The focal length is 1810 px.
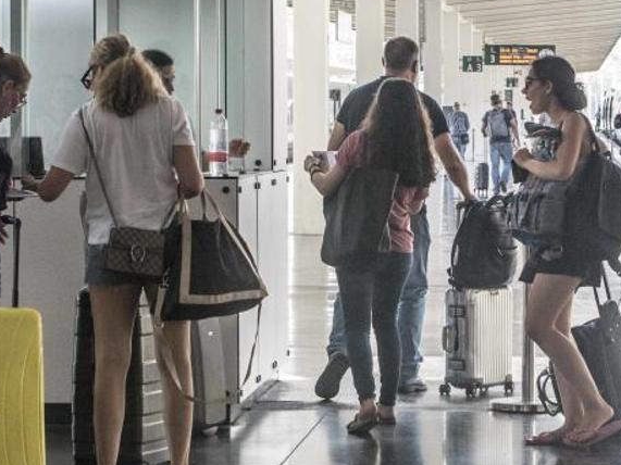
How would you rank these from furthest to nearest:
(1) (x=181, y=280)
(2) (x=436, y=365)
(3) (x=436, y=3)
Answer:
(3) (x=436, y=3) > (2) (x=436, y=365) > (1) (x=181, y=280)

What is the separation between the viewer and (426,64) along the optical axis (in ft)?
135

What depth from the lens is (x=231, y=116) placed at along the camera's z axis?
31.1 ft

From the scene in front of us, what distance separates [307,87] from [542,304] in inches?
626

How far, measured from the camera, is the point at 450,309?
31.5 ft

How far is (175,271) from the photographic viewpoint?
21.5 feet

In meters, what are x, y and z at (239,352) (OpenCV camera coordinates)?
(-0.35, 0.59, 8.88)

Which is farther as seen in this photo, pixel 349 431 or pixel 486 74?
pixel 486 74

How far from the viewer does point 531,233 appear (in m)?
7.74

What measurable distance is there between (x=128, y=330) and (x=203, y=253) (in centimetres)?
40

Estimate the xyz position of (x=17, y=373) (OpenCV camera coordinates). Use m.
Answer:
(-0.98, 0.47, 6.10)

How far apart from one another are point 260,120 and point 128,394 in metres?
2.48

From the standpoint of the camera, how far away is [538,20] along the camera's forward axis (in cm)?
5955

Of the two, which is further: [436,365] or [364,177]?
[436,365]

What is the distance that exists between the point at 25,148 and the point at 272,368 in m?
1.80

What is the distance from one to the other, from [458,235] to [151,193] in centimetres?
254

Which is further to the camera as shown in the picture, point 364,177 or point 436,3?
point 436,3

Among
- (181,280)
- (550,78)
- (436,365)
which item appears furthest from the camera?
(436,365)

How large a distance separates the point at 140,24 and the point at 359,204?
2.02 m

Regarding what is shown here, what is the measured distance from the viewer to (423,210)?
923 cm

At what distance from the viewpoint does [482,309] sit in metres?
9.53

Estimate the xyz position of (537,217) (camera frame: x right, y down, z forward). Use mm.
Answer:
(972, -63, 7723)

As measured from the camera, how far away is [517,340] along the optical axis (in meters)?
12.4
